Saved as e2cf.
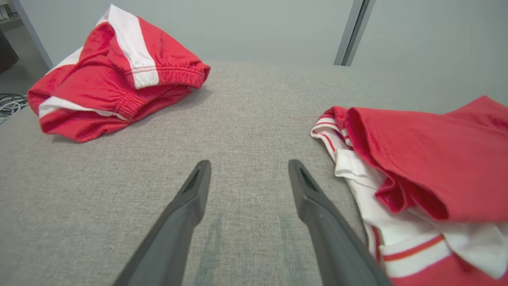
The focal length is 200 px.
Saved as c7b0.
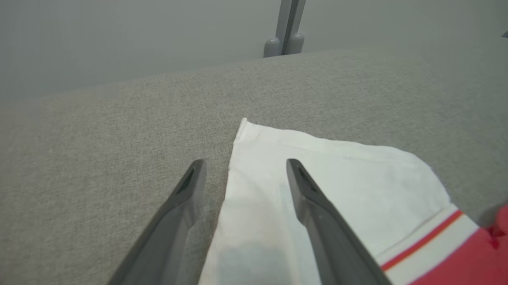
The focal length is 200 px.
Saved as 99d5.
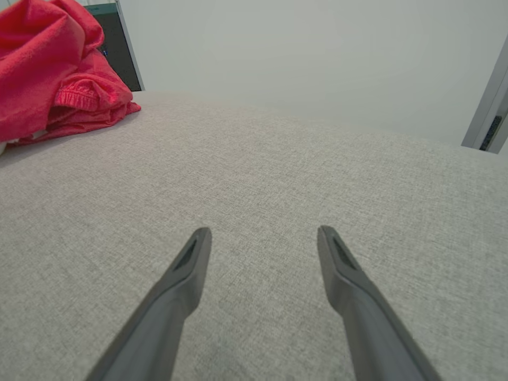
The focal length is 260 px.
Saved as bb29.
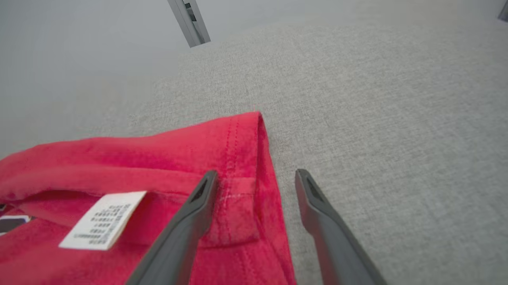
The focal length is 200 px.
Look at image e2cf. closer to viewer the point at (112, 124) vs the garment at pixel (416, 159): the garment at pixel (416, 159)
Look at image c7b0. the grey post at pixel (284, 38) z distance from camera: 48.3 cm
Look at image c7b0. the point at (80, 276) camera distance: 10.1 cm
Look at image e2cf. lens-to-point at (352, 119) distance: 17.1 cm
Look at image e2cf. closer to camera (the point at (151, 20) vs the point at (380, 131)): the point at (380, 131)
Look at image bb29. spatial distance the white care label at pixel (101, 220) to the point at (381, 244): 12.8 cm
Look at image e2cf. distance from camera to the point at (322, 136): 18.6 cm
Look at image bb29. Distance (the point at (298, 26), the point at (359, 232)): 26.3 cm
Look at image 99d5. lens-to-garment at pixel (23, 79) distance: 24.7 cm
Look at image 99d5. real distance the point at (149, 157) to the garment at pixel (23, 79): 14.5 cm
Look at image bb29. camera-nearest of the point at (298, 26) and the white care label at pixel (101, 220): the white care label at pixel (101, 220)
